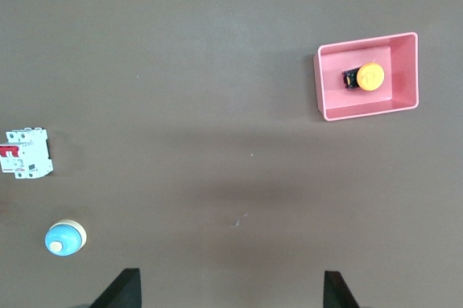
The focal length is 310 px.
To line the tool tip up with the yellow button, do you move up or down in the image? Up.
Does the end effector have to travel left to line up with the yellow button? No.
